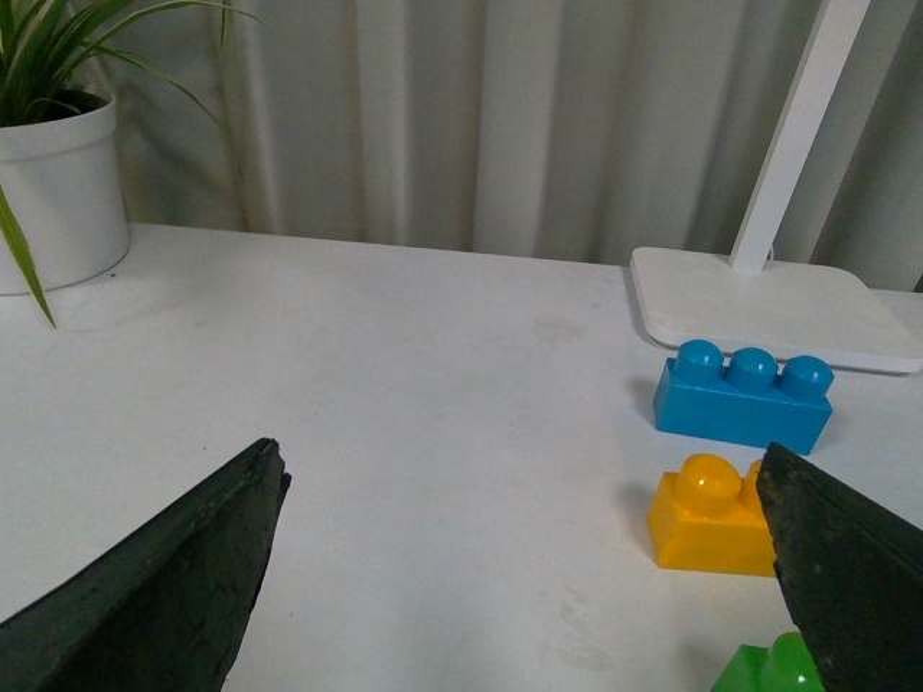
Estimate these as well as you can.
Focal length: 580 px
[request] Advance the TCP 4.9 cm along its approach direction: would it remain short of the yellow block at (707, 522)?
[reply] yes
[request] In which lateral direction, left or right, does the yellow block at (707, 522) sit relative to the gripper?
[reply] right
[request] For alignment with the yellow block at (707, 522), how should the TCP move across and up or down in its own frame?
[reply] 10.5 cm to the right, 13.4 cm down
